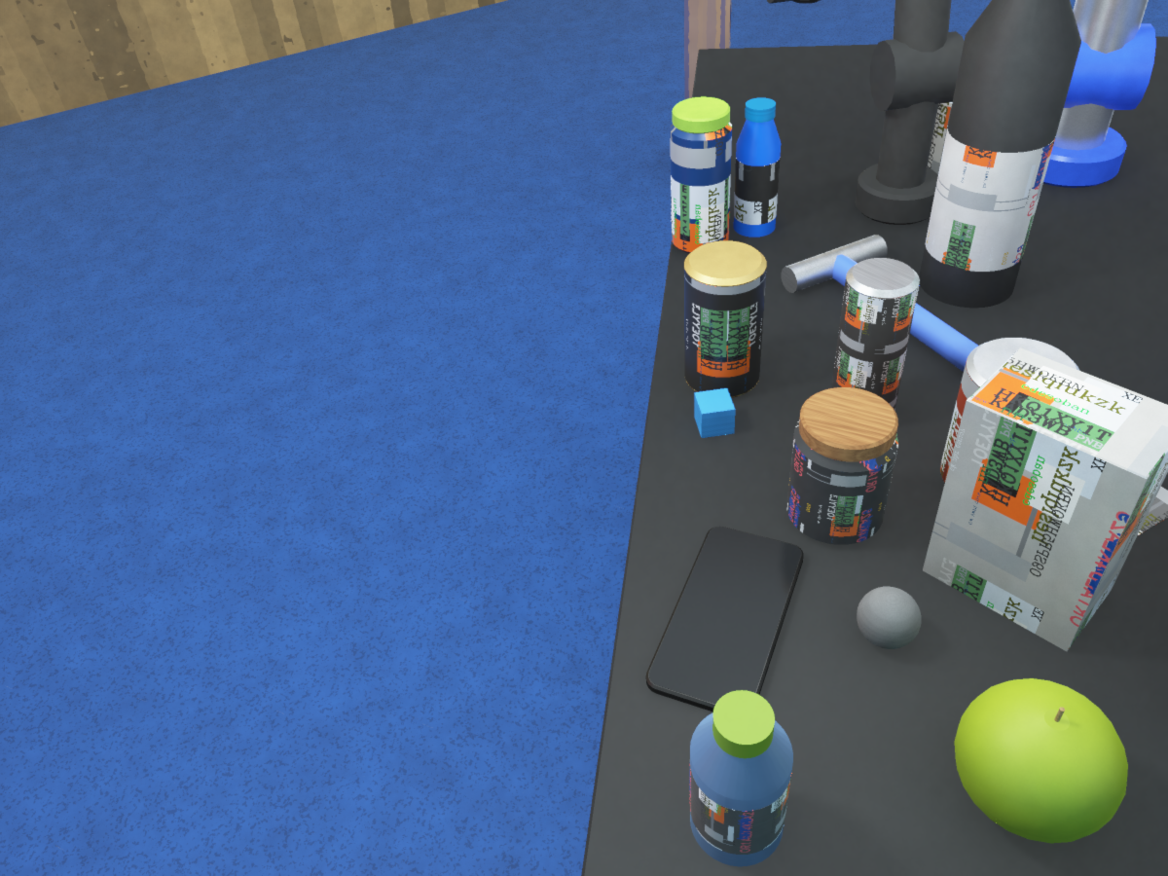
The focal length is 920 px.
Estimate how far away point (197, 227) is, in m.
2.514
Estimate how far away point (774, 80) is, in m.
1.319
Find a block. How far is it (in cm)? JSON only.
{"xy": [714, 413], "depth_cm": 75.1}
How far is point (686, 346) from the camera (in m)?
0.791
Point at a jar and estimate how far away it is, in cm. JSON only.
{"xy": [842, 465], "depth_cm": 61.7}
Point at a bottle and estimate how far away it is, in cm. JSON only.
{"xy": [740, 780], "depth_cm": 45.5}
